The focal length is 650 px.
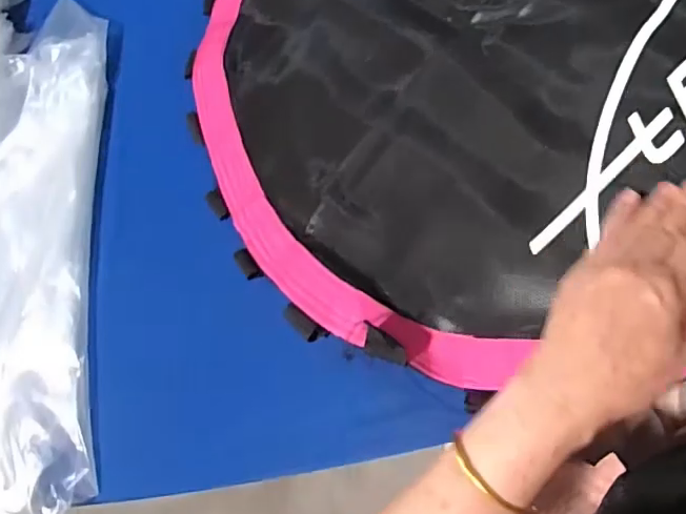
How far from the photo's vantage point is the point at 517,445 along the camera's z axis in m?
0.34

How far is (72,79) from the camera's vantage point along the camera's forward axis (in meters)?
0.71

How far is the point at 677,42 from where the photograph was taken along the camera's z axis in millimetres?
414

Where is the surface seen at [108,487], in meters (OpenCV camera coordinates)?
(-0.263, 0.235, 0.624)

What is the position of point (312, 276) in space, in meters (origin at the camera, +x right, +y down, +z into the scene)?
(-0.024, 0.015, 0.504)

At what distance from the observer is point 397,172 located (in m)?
0.50

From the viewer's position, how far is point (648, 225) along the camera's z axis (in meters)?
0.37

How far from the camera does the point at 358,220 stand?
50.7 centimetres

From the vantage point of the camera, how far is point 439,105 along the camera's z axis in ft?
1.64

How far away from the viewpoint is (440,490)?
35.3cm

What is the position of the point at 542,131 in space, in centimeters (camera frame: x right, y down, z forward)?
(14.5, -9.3, 45.5)

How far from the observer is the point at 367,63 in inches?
21.43
